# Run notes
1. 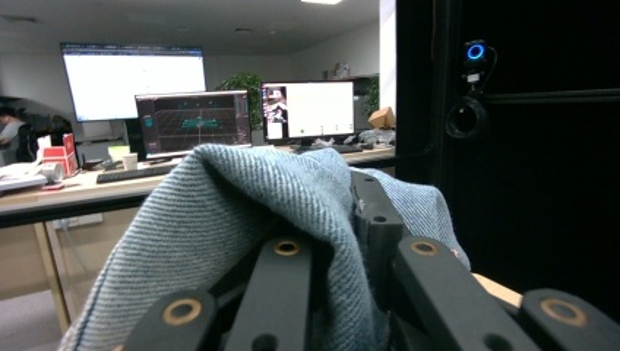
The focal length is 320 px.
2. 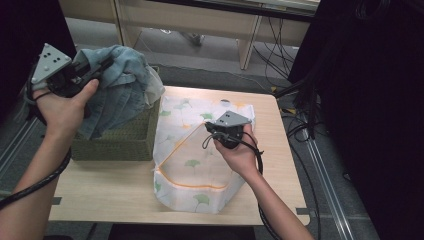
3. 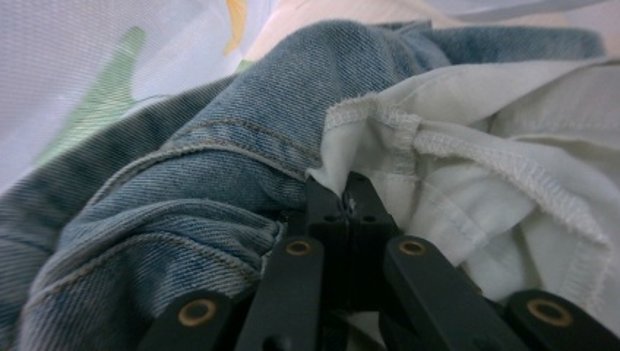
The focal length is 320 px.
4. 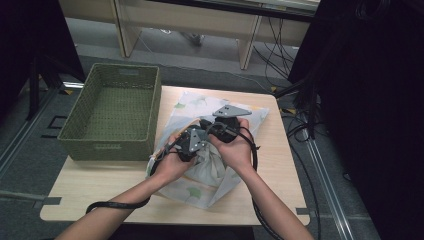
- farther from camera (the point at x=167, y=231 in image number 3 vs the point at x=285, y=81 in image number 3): point at x=285, y=81 in image number 3
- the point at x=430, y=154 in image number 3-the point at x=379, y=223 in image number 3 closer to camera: point at x=379, y=223 in image number 3
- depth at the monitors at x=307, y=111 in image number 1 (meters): 1.99
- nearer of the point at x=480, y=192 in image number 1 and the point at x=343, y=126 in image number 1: point at x=480, y=192 in image number 1
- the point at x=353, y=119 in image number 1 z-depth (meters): 2.07
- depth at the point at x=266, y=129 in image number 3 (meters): 0.10
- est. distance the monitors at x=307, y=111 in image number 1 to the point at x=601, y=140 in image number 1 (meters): 1.40
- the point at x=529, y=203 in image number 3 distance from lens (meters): 0.09
